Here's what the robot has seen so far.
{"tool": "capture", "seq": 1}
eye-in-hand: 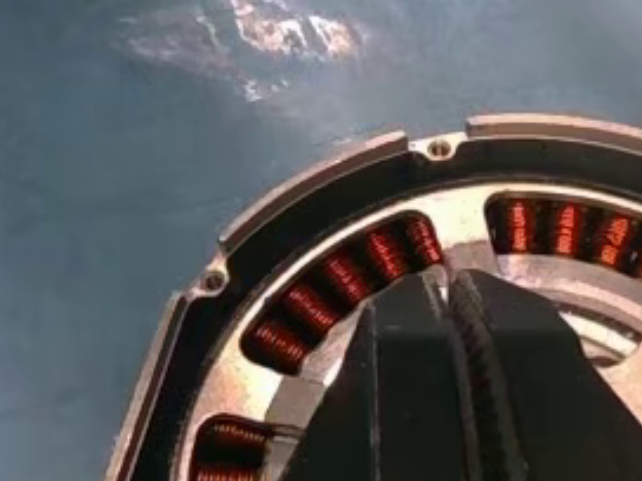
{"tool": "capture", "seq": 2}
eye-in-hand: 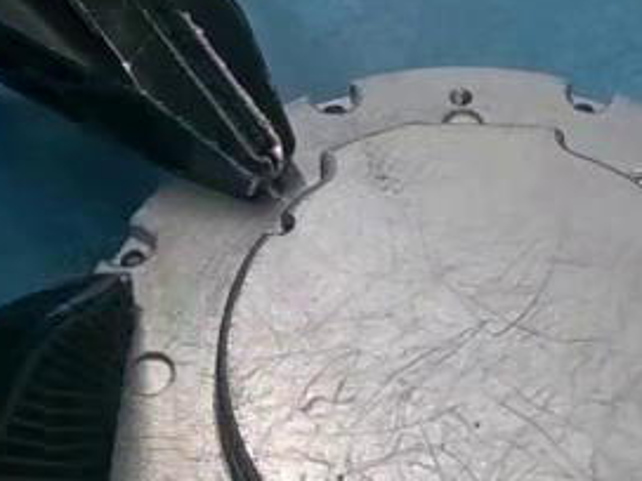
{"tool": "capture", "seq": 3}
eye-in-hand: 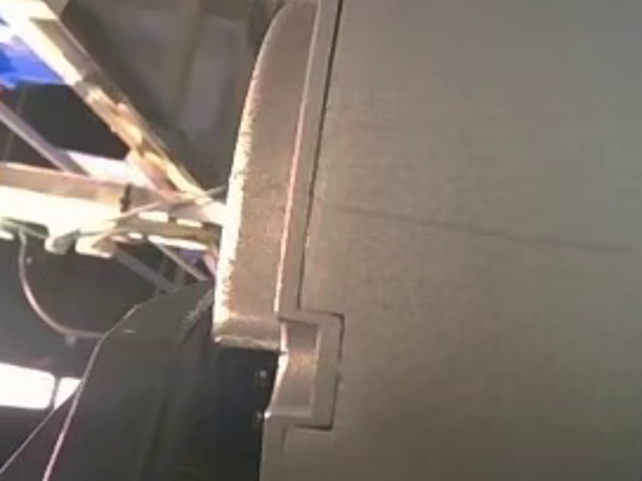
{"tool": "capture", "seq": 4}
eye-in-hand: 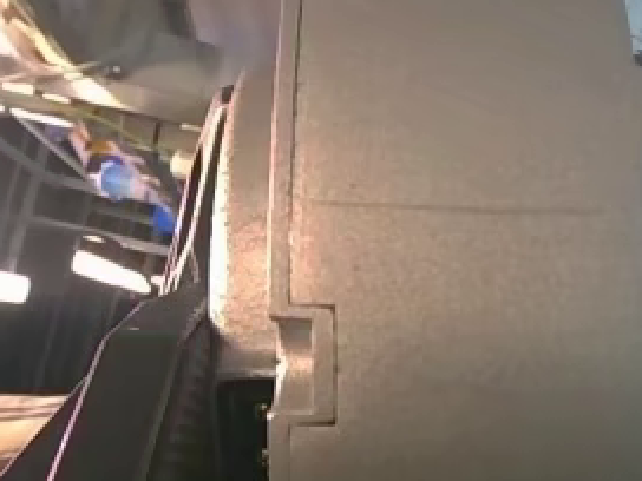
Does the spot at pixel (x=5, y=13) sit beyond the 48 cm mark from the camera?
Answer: Yes.
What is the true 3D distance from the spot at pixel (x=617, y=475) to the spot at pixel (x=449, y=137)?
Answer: Approximately 2.9 cm.
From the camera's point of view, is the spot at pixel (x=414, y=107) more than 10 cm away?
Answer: No.
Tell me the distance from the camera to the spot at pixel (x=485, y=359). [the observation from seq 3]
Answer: Approximately 7.0 cm.
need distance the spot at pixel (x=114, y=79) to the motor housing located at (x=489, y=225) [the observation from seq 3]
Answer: Approximately 69.3 cm.
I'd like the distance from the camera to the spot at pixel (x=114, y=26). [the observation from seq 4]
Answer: Approximately 95.6 cm.
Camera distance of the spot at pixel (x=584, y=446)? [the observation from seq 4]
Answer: Approximately 7.0 cm.
